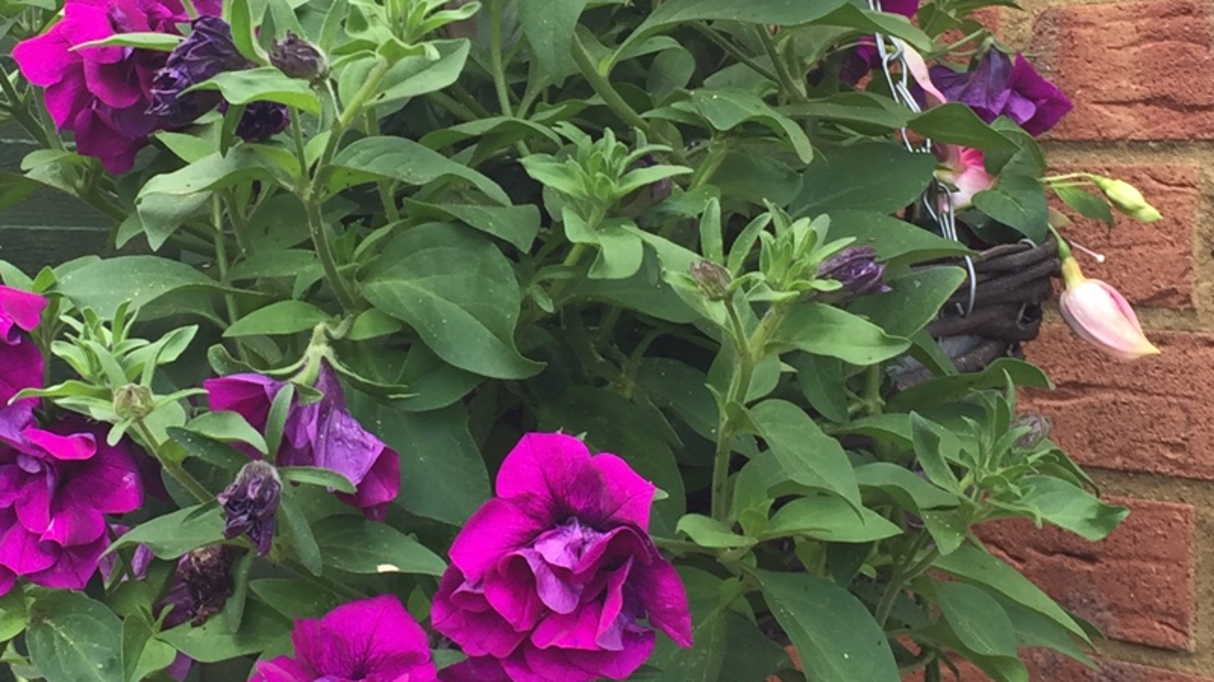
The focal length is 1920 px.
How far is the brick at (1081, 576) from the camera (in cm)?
125.9
